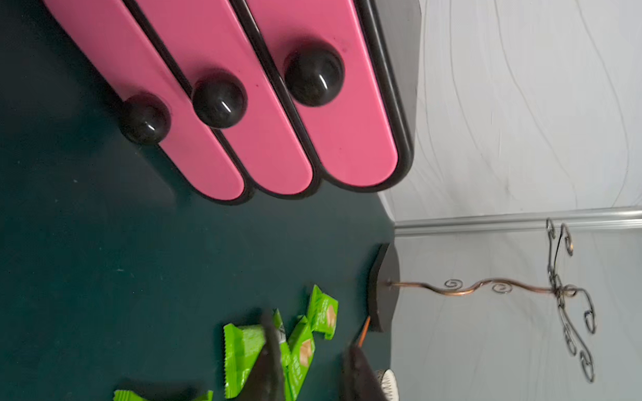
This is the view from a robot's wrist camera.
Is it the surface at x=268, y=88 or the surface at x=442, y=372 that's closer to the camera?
surface at x=268, y=88
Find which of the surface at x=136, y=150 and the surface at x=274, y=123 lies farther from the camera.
surface at x=136, y=150
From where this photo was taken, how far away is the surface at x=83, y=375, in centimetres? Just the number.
20.8
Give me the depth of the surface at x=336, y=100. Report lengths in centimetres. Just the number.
17.6
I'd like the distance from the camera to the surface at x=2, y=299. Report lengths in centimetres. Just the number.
17.2
